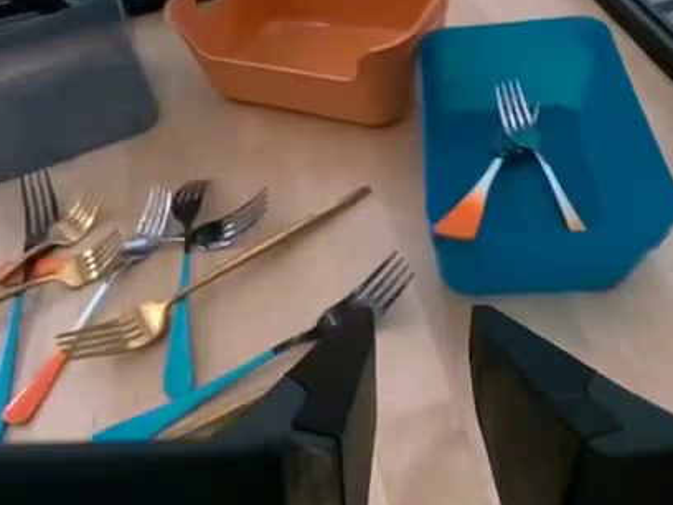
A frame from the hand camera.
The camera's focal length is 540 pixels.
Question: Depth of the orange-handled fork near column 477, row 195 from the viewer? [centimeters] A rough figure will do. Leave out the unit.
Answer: 29

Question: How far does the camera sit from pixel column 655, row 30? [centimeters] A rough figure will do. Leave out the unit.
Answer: 41

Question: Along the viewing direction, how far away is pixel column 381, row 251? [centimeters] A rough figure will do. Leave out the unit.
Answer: 35

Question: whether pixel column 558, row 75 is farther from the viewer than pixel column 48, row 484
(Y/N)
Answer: Y.

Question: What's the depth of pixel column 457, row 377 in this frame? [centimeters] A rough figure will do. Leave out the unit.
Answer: 29

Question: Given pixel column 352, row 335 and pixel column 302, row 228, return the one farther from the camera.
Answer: pixel column 302, row 228

